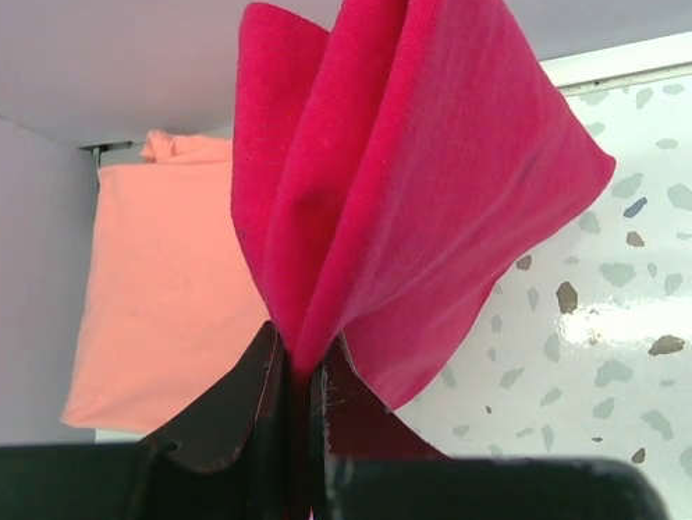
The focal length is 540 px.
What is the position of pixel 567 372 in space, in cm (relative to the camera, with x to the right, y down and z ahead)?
(13.8, 7.0, 34.2)

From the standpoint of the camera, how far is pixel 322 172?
107mm

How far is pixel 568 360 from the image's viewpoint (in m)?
0.34

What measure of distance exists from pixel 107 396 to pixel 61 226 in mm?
176

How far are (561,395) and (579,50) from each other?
22.5cm

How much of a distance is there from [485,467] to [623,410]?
34.5 centimetres

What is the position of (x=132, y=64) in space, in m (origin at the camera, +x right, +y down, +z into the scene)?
(-0.144, -0.132, 0.357)

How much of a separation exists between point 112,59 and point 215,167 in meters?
0.11

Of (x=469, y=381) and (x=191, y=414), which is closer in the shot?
(x=191, y=414)

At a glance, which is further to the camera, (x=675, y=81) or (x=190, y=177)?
(x=190, y=177)

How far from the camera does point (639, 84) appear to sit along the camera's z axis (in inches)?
13.63

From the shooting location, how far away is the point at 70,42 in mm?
327

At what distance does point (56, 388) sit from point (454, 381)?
33.9 centimetres

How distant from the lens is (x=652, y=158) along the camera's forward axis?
0.34m

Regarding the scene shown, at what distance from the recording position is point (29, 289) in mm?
449

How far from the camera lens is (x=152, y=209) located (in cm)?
42.8

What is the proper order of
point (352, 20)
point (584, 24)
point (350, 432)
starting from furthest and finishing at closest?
point (584, 24), point (352, 20), point (350, 432)

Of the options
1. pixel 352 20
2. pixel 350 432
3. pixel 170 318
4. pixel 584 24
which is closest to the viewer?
pixel 350 432

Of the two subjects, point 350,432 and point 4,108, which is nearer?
point 350,432

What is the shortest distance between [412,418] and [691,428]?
0.16 metres

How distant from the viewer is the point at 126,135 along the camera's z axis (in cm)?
48.1

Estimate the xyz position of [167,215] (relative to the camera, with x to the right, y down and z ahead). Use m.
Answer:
(-0.141, -0.035, 0.424)

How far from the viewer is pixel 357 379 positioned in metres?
0.10
